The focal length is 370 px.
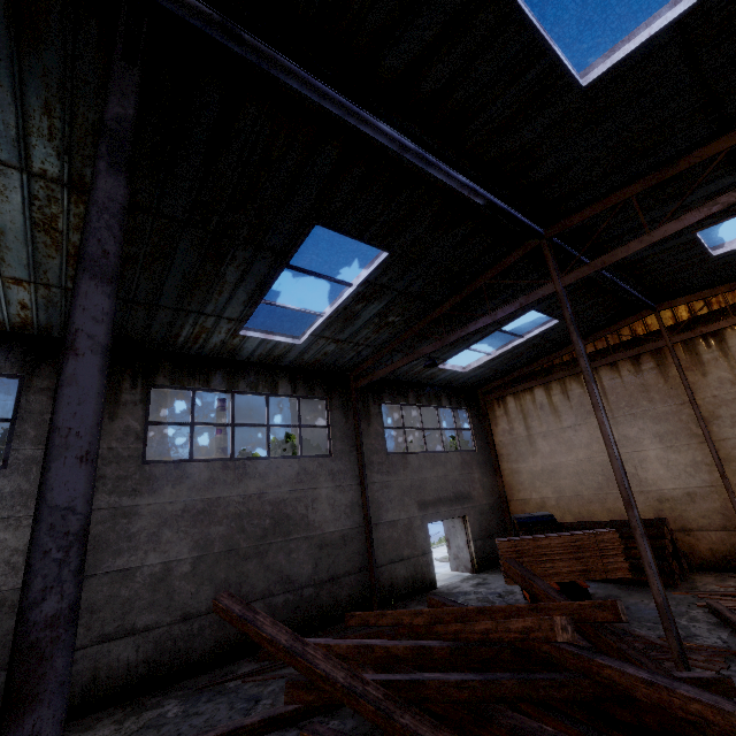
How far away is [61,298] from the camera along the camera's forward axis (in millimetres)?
7766

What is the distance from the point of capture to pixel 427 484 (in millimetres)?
14664

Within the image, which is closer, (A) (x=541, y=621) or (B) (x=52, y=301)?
(A) (x=541, y=621)

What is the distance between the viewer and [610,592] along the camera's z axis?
10703mm

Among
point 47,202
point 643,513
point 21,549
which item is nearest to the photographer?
point 47,202

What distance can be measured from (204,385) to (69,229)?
523cm

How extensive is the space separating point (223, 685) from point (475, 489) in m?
11.6

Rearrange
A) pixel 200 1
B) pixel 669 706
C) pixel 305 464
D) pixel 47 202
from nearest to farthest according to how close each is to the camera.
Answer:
pixel 669 706, pixel 200 1, pixel 47 202, pixel 305 464

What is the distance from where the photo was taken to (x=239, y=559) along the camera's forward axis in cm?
974

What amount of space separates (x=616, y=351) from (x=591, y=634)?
39.8ft

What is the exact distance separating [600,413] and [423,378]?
364 inches

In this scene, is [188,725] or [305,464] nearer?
[188,725]

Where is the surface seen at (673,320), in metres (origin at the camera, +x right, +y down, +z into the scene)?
(10.76, -1.68, 12.97)

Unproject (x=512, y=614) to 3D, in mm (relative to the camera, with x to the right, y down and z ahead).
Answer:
(2183, 3731, 5566)

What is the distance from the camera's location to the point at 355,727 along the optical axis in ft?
19.3

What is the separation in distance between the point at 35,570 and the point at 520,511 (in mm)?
17824

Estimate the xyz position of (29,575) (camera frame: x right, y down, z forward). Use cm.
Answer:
(-173, 106, 188)

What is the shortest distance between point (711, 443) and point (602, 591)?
583cm

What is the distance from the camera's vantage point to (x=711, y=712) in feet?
11.1

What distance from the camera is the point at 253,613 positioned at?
5.07 m

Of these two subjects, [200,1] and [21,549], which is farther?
[21,549]

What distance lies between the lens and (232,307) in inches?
358

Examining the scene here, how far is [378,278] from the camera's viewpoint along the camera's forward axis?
9070 mm
